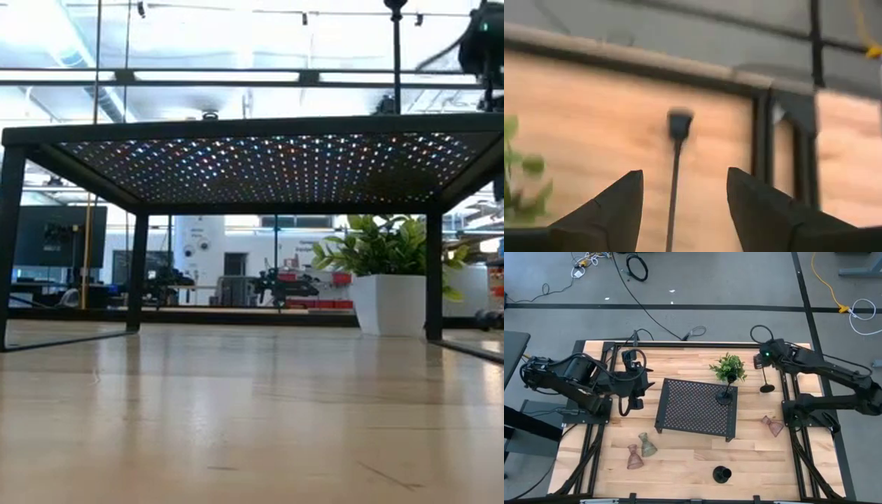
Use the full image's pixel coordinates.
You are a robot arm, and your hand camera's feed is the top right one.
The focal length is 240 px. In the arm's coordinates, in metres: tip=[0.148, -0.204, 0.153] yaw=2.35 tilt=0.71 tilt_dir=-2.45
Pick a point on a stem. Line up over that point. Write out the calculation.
Stem: pixel (673, 203)
Where the gripper would land: (661, 205)
Error right in the picture: about 0.012 m
Error up in the picture: about 0.004 m
Picture right, in the arm's axes = (cos(yaw), sin(yaw)) = (cos(2.35), sin(2.35)) = (-0.703, 0.711)
Picture up, in the arm's axes = (-sin(yaw), cos(yaw)) = (-0.711, -0.703)
Move = error right * picture right + error up * picture up = 0.012 * (-0.703, 0.711) + 0.004 * (-0.711, -0.703) = (-0.011, 0.006) m
New position = tip + move = (0.148, -0.204) + (-0.011, 0.006) = (0.137, -0.198) m
Distance to move = sqrt((-0.011)^2 + 0.006^2) = 0.013 m
Already lined up (within 0.02 m)? 0.013 < 0.02, so yes
